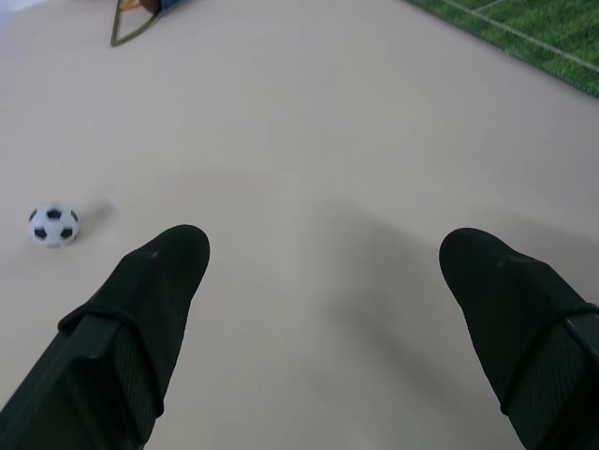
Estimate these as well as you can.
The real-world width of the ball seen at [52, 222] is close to 2.7cm.
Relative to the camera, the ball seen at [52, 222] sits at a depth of 19.2cm.
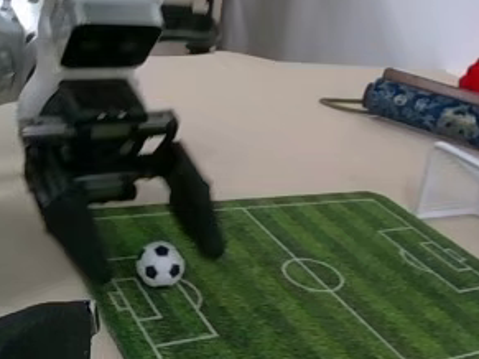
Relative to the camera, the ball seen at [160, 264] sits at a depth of 30.8cm.
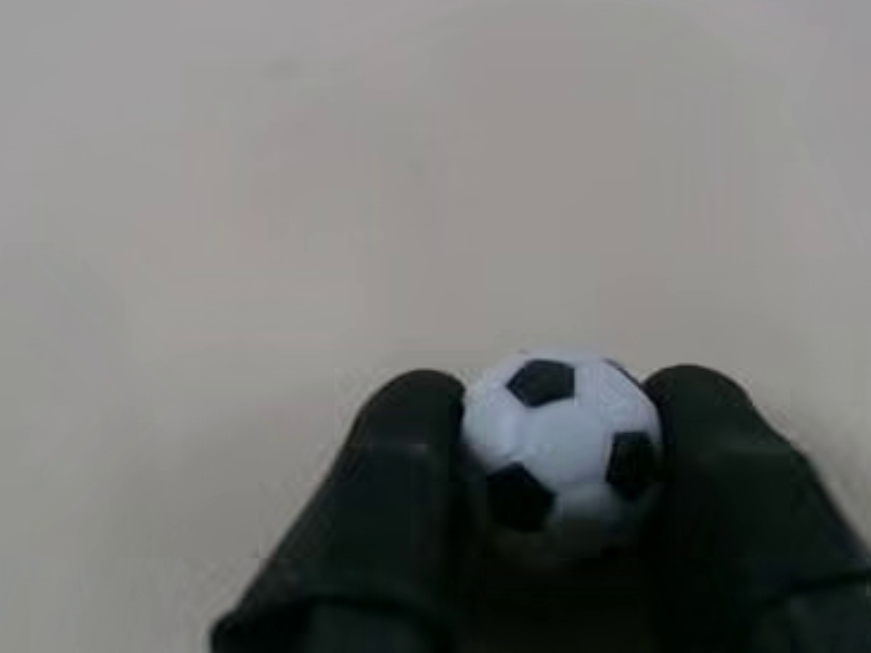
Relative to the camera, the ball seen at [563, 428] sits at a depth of 7.8cm.
